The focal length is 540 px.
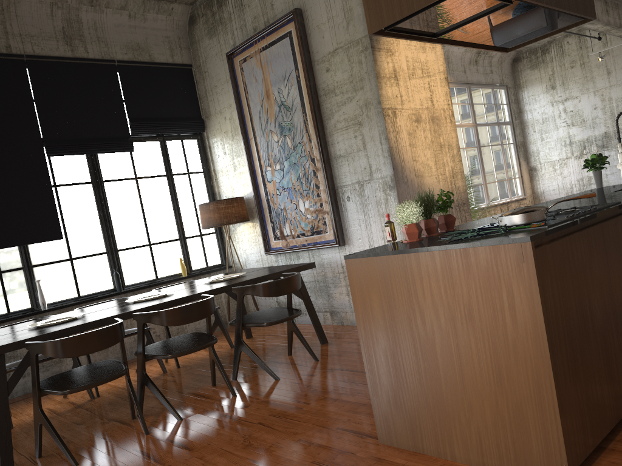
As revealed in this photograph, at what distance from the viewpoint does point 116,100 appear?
26.4 feet

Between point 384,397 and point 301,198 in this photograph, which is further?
point 301,198

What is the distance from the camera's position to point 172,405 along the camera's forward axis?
5245mm

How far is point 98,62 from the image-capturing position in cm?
788

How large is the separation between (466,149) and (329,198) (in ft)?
28.3

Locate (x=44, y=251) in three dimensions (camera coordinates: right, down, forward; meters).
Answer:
(-3.61, 0.02, 7.29)

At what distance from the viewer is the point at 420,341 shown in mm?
3135

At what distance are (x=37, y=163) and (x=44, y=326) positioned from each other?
3.07 metres

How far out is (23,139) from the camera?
23.5 feet

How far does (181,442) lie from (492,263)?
2.85m

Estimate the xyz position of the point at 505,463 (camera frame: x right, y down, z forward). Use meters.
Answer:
(1.04, 1.14, 2.86)

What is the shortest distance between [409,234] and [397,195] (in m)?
2.89

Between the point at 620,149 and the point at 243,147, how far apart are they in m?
5.15

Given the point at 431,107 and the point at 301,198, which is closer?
the point at 431,107

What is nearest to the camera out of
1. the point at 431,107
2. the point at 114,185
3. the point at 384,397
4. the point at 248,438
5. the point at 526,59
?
the point at 384,397

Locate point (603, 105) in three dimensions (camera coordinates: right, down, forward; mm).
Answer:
(7976, -3961, 14682)

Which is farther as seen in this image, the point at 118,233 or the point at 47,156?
the point at 118,233

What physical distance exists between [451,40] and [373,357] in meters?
2.18

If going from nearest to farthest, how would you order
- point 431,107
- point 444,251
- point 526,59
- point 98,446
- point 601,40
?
point 444,251
point 98,446
point 431,107
point 601,40
point 526,59

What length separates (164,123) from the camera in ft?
27.8

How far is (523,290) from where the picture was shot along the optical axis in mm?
2615

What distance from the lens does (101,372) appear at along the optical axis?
456 centimetres

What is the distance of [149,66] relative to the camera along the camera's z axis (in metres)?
8.45
